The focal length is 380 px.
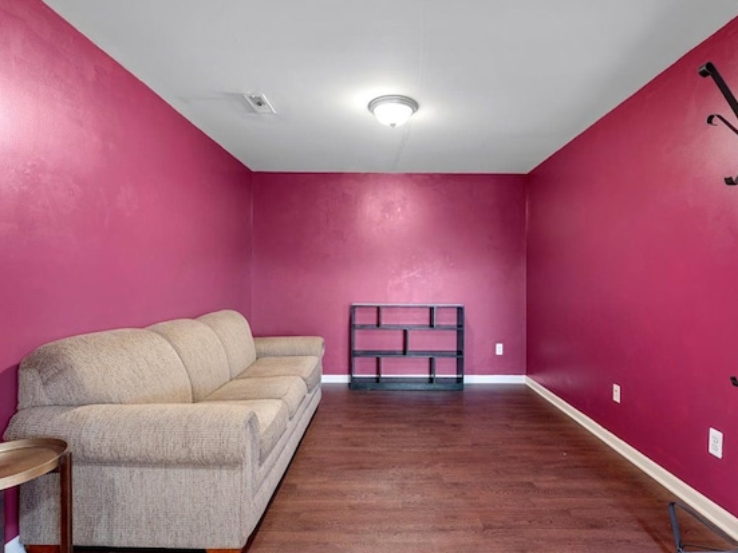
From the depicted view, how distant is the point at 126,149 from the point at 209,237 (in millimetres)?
1099

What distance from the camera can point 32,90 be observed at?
1.69 metres

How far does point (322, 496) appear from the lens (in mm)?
2046

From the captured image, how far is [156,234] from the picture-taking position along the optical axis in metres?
2.54

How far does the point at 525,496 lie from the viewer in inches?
78.0

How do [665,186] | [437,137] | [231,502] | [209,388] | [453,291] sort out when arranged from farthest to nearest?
1. [453,291]
2. [437,137]
3. [209,388]
4. [665,186]
5. [231,502]

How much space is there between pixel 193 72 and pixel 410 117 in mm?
1426

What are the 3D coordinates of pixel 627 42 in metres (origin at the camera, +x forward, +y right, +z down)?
(1.80, 1.30, -1.18)

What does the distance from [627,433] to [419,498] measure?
1.49m

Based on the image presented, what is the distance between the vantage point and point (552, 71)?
6.87ft

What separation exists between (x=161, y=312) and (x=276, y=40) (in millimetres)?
1827

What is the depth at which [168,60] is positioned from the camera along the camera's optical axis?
2.16 m

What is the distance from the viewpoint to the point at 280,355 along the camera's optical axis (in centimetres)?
337

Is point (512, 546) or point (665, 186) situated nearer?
point (512, 546)

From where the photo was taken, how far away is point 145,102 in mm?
2425

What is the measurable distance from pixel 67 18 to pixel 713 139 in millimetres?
3119

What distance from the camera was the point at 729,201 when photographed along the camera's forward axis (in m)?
1.65

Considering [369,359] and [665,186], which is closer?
[665,186]

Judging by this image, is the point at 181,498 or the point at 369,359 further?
the point at 369,359

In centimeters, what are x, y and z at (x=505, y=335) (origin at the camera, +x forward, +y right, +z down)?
(421, 157, 67)

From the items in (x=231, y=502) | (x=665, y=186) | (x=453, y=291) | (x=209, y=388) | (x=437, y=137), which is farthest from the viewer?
(x=453, y=291)

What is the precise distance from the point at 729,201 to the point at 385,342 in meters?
3.21

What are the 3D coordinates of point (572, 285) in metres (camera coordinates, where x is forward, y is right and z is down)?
(3.10, 1.74, 0.08)
